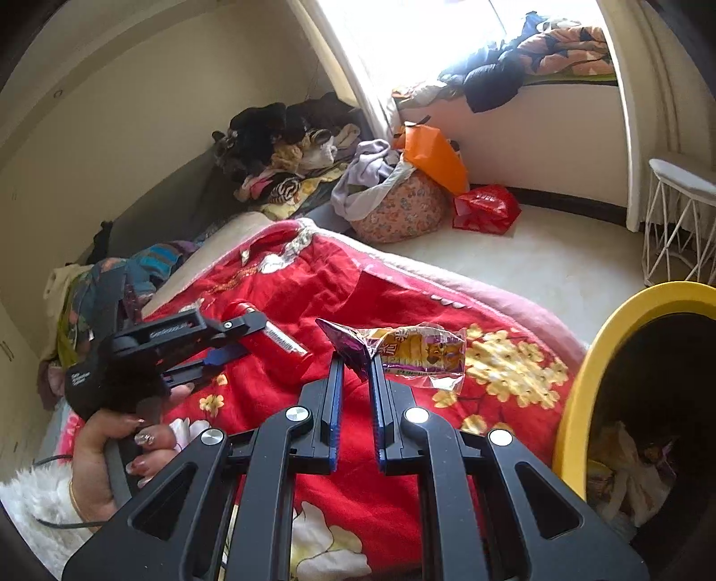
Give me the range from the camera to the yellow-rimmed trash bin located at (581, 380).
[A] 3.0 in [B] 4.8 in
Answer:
[B] 4.8 in
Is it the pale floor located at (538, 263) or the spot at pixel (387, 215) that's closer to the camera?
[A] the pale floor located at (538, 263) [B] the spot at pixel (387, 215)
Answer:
[A] the pale floor located at (538, 263)
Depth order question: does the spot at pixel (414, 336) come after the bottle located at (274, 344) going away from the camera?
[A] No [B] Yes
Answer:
[A] No
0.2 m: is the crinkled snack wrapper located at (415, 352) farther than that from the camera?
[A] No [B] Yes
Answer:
[A] No
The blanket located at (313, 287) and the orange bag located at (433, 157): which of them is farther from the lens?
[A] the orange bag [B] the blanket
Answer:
[A] the orange bag
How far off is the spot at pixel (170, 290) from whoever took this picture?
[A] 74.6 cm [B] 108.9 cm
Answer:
[B] 108.9 cm
